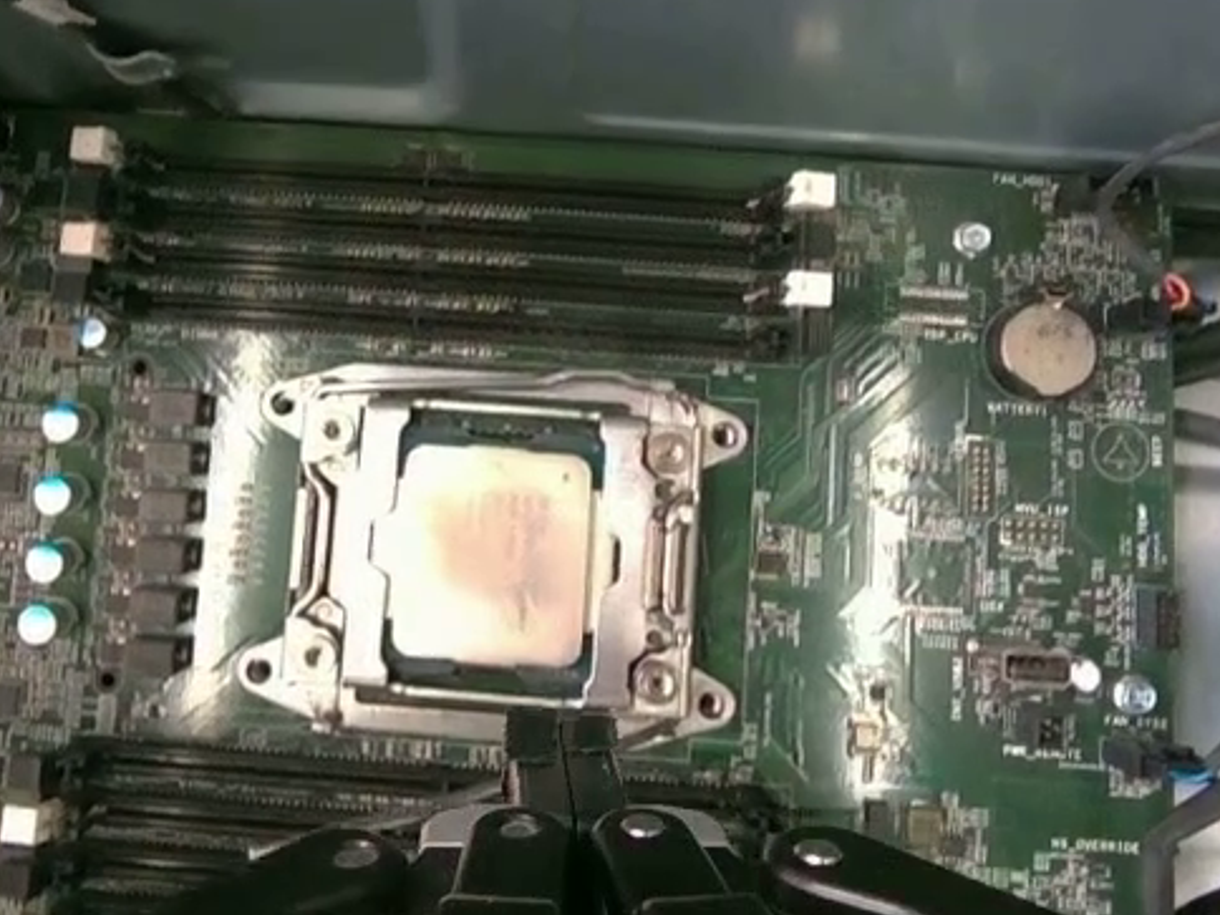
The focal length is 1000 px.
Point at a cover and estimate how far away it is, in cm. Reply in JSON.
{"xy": [346, 568], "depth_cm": 20.4}
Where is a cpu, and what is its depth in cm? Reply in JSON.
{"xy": [490, 555], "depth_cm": 20.2}
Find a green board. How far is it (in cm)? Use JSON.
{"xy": [880, 568], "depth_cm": 20.9}
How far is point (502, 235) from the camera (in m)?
0.215
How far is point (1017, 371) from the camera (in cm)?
20.7
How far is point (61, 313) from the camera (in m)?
0.217
